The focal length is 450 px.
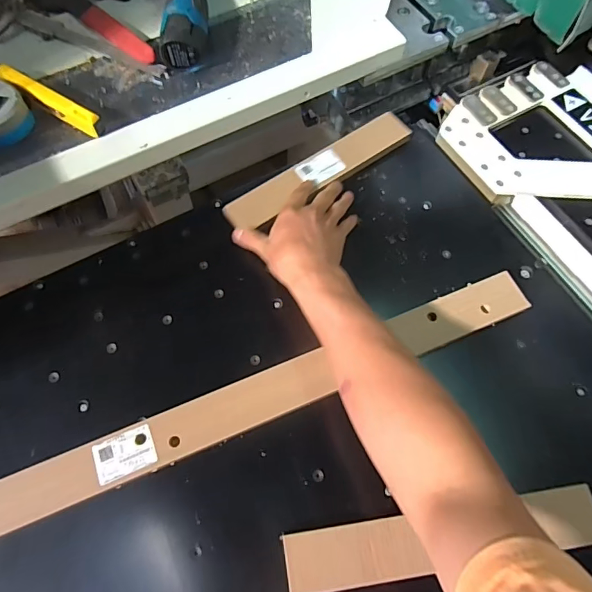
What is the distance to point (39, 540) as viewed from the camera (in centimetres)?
45.1

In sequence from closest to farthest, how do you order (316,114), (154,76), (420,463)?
1. (420,463)
2. (154,76)
3. (316,114)

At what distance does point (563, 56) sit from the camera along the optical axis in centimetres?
76.2

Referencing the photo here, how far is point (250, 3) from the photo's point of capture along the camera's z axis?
1.841 ft

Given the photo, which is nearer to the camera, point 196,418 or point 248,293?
point 196,418

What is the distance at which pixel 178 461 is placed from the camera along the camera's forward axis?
0.48 m

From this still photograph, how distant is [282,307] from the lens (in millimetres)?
556

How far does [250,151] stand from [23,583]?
0.83m

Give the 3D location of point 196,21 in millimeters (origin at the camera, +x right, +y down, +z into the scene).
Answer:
(-114, -316, 492)

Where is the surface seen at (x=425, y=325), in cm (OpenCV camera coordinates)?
(15.2, 3.3, 53.5)

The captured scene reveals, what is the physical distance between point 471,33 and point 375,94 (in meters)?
0.17

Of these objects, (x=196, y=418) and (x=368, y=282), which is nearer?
(x=196, y=418)

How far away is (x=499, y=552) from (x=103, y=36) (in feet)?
2.08

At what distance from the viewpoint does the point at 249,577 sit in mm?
455

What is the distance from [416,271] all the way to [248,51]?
0.35 metres

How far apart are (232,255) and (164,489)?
0.910ft

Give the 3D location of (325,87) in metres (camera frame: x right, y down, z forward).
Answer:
(0.036, -0.258, 0.536)

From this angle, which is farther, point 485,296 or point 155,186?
point 155,186

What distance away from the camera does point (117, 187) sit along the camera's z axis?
130.9 cm

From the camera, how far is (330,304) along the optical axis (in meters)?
0.45

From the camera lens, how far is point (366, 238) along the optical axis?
1.934ft

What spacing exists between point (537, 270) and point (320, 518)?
0.40m

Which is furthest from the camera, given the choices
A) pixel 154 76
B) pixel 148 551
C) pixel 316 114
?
pixel 316 114
